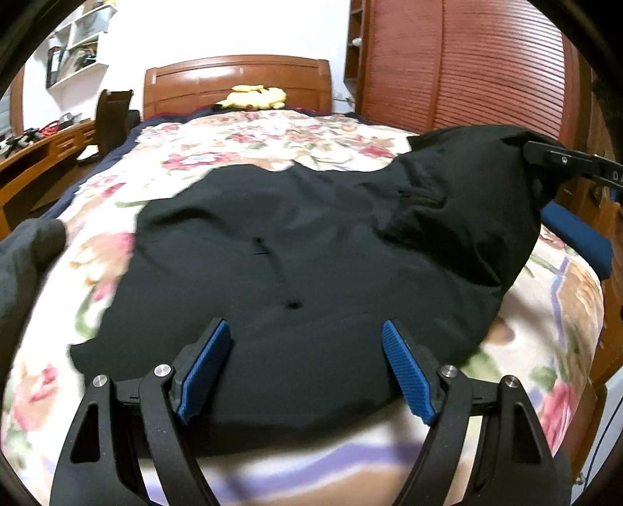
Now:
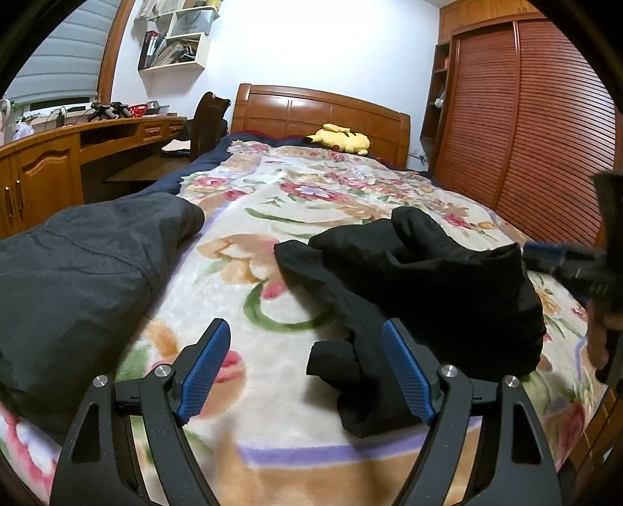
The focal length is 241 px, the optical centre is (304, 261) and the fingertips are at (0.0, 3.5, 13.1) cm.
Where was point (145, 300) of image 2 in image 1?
[6, 332]
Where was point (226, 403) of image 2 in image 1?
[44, 418]
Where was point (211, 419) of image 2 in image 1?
[37, 432]
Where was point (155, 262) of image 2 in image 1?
[11, 295]
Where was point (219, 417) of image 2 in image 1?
[41, 431]
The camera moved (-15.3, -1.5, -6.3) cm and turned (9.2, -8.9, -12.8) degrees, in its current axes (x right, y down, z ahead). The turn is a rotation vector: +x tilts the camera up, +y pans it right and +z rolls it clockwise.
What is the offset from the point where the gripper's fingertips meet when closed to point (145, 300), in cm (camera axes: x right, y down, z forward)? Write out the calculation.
Match in image 1: (6, 332)
Lens distortion: too large to triangulate
Depth ≈ 18.5 cm
Right of the camera ≈ -14.8 cm
Down from the camera ≈ 3.6 cm
Offset = (right, down, depth) − fingertips = (-14.8, 3.6, 18.5) − (0.0, 3.5, 13.1) = (-14.8, 0.1, 5.4) cm
Between the fingers? no
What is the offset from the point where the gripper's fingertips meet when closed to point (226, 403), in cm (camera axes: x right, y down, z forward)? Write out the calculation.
Match in image 1: (44, 418)
Lens distortion: too large to triangulate
Depth ≈ 14.2 cm
Right of the camera ≈ -5.5 cm
Down from the camera ≈ 10.0 cm
Offset = (right, down, depth) − fingertips = (-5.5, 10.0, 14.2) − (0.0, 3.5, 13.1) = (-5.5, 6.5, 1.1) cm
Between the fingers? no
